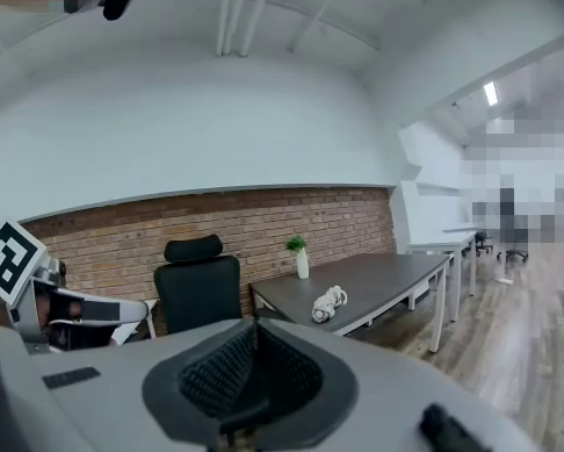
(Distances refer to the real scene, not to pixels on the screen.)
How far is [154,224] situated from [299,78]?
196.2cm

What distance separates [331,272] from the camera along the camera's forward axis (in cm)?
121.1

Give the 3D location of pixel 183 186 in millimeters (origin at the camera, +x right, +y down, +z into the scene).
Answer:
(-618, -260, 994)

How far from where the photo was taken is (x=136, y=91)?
891mm

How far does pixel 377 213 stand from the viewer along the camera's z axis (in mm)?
1934

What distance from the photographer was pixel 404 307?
1.835 m

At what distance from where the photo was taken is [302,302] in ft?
2.475

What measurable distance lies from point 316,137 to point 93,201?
1796mm

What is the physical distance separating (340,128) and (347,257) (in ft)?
4.215

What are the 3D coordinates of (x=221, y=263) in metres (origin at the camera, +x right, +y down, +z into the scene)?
(-0.375, 0.232, 1.023)

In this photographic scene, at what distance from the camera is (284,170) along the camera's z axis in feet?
4.304

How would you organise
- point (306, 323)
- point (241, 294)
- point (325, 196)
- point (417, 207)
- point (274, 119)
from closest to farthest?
point (306, 323) < point (241, 294) < point (274, 119) < point (325, 196) < point (417, 207)

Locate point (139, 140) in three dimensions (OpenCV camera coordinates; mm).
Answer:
(-943, -607, 892)

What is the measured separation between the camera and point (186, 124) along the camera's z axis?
1.036 metres

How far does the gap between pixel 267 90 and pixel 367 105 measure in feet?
4.708

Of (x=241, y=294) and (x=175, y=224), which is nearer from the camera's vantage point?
(x=175, y=224)

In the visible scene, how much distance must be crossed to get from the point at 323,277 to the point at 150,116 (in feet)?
5.455

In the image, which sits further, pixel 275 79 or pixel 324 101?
pixel 324 101

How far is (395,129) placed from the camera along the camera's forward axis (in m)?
1.842

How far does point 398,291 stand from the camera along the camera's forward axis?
685mm

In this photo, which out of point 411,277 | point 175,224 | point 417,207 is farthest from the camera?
point 417,207

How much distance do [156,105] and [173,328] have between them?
5.139ft

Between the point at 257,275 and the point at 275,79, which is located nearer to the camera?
the point at 257,275
